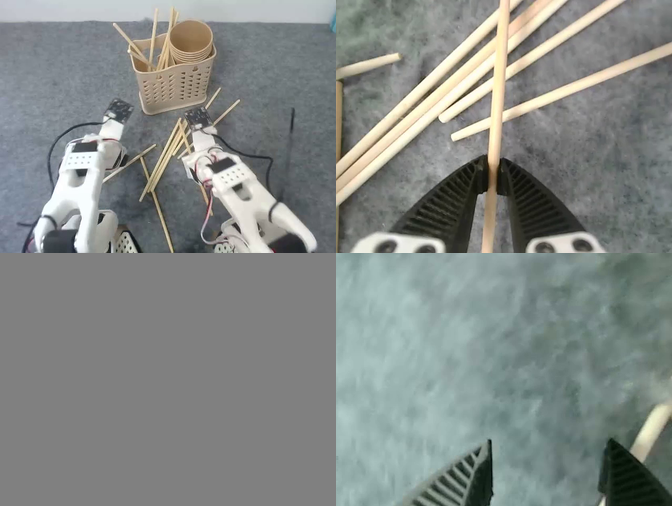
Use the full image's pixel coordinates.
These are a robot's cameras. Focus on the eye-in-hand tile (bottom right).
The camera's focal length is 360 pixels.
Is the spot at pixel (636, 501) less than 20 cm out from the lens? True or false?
True.
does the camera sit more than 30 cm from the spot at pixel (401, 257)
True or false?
False.
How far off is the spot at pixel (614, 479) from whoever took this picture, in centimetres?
Roughly 10.2 cm.
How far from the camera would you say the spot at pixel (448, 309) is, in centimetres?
Around 14.1 cm.
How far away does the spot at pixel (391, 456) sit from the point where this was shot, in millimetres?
About 151 mm from the camera.
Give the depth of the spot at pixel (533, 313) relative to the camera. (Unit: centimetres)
Its depth is about 13.4 cm.
